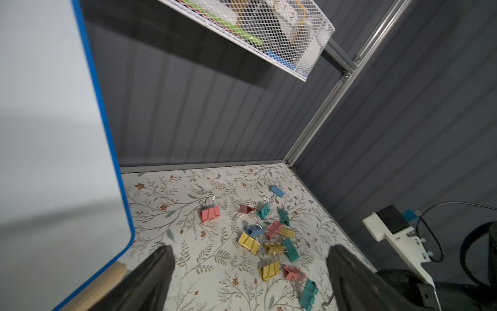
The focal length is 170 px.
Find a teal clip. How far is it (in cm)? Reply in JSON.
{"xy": [290, 251], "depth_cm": 46.3}
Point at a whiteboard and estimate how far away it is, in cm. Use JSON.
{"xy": [68, 231], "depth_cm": 17.3}
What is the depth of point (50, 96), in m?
0.142
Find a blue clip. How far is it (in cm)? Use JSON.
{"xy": [275, 189], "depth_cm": 62.4}
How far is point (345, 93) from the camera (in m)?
0.712
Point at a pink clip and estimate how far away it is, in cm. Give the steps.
Position in the image: (292, 273)
Opposite edges: (283, 272), (305, 275)
Apparent size = sqrt((305 - 283)^2 + (275 - 272)^2) = 22 px
True size ≈ 5.5 cm
Depth = focal length * true size / apparent size = 170 * 5.5 / 22 = 42.5 cm
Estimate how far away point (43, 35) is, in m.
0.132
